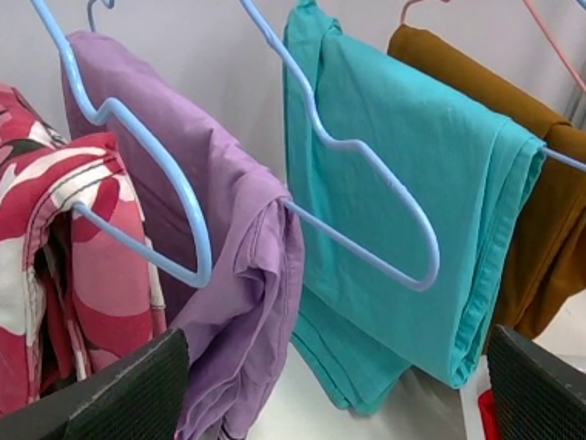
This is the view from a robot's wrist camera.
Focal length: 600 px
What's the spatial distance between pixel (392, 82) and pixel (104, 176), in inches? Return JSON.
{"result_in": 10.0}

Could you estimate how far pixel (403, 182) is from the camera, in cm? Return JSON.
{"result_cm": 45.4}

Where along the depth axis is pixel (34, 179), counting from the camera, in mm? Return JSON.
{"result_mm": 273}

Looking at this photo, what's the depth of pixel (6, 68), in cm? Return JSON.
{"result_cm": 64.7}

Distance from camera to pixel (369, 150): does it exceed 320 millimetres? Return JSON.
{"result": true}

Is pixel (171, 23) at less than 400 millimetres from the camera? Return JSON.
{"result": false}

